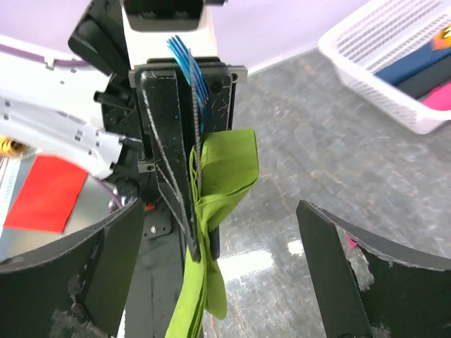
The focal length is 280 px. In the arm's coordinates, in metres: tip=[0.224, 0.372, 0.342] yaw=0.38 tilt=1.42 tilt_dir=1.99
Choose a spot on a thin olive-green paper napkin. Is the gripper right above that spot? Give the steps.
Thin olive-green paper napkin: pixel (229, 160)
Spot straight below the gripper: (284, 290)
Error right in the image ≈ 0.003 m
Error up in the image ≈ 0.037 m
Image right, in the arm's axes = (cos(yaw), sin(yaw)) = (cos(0.38), sin(0.38)) = (0.929, 0.371)
Image up, in the arm's axes = (-sin(yaw), cos(yaw)) = (-0.371, 0.929)
Move = error right · image right + error up · image up = 0.003 · (0.929, 0.371) + 0.037 · (-0.371, 0.929) = (-0.011, 0.035) m
New position = tip + move = (0.224, 0.372) + (-0.011, 0.035) = (0.213, 0.407) m
Distance to move = √((-0.011)² + 0.035²) = 0.037 m
Lined up (within 0.02 m)? 0.037 ≥ 0.02, so no
